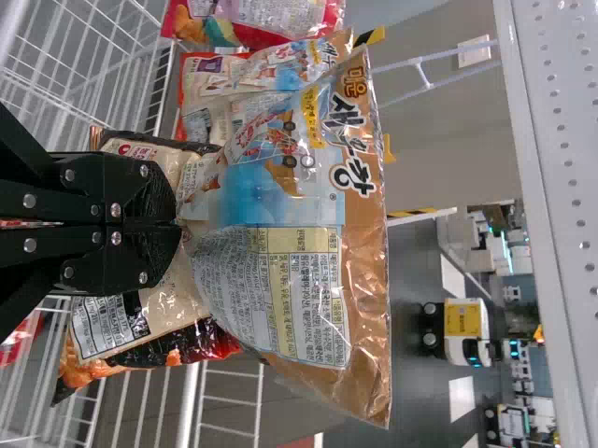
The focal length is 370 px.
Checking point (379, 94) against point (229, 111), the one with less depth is point (229, 111).
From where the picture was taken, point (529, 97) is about 307 mm away.
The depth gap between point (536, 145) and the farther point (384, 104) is 1295 mm.
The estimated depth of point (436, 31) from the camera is 1602 mm.
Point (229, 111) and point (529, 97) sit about 289 mm from each other.
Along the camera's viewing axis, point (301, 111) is 167 mm out.
